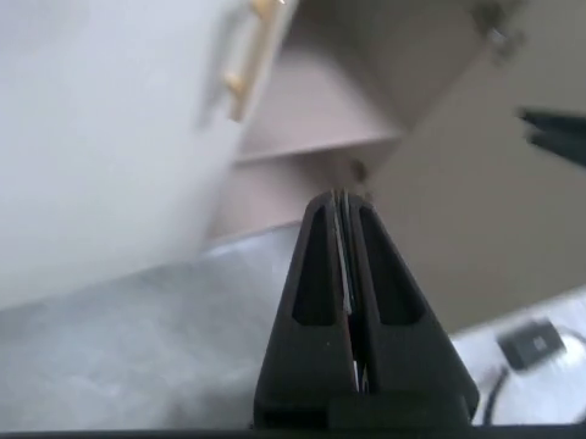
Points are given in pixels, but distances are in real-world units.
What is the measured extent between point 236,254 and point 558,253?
648 millimetres

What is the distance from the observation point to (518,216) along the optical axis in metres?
0.634

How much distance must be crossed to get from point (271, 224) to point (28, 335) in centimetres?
49.2

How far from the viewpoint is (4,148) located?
34.1 cm

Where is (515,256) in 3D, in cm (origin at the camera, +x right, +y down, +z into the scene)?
(38.3, 6.4, 66.2)

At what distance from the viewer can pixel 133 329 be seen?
793mm

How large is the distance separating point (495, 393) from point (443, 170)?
2.195ft

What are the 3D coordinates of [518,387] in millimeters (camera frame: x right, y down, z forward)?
(611, 455, 1037)

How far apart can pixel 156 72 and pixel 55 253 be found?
307 millimetres

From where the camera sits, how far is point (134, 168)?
45.4 centimetres

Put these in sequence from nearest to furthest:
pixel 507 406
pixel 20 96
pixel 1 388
pixel 20 96
pixel 1 388
pixel 507 406

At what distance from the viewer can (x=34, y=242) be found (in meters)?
0.480

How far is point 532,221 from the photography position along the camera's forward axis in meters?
0.619

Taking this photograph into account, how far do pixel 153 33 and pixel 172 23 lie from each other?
1.7 cm

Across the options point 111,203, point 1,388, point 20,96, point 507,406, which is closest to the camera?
point 20,96

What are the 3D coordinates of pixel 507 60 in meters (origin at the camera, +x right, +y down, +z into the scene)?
(0.312, -0.231, 0.563)

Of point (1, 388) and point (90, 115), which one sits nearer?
point (90, 115)

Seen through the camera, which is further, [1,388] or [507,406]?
[507,406]

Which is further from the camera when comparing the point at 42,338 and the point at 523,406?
the point at 523,406

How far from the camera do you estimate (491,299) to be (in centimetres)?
73.2

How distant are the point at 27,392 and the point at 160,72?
635 mm

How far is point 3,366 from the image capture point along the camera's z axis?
69.2cm

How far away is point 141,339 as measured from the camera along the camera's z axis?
2.590ft
